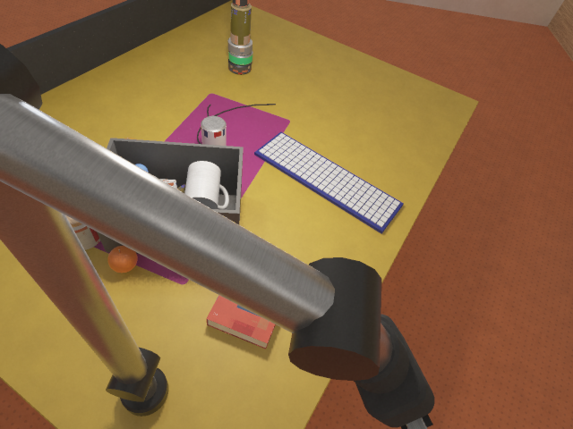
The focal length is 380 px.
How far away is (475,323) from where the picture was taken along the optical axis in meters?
1.629

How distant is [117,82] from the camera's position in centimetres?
127.6

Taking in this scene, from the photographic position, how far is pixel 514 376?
4.937 ft

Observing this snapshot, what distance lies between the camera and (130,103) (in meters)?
1.219

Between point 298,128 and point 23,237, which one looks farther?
point 298,128

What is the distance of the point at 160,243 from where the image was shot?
0.749 feet

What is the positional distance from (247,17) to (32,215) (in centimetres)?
116.3

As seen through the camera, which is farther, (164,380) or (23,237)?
(164,380)

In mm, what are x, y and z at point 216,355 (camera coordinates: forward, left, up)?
(772, 141, -283)

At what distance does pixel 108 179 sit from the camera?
0.220 m

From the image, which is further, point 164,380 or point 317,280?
point 164,380

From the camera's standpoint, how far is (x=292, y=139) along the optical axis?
1.177 meters

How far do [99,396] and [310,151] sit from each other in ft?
2.647

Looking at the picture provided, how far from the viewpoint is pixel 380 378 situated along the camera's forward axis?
0.314 meters

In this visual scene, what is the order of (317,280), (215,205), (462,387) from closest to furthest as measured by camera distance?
(317,280)
(215,205)
(462,387)

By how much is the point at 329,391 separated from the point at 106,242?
0.963 meters

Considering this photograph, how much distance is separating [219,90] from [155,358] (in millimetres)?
955

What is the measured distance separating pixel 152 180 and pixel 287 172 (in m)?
0.868

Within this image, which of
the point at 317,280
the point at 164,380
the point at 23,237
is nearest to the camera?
the point at 317,280

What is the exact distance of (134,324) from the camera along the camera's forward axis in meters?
0.790

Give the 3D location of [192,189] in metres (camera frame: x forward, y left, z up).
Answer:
(0.831, 0.204, 0.053)

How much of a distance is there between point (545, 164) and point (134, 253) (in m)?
2.469

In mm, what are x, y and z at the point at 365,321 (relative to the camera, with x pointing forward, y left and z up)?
(253, -52, -70)
